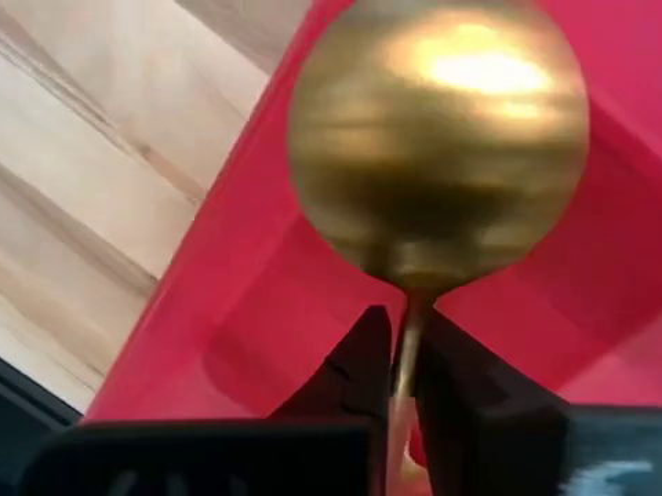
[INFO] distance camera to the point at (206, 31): 5.2 in
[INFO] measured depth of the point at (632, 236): 4.9 in
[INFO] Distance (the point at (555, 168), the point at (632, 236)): 3.1 in
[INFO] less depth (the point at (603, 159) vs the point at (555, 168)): the point at (555, 168)
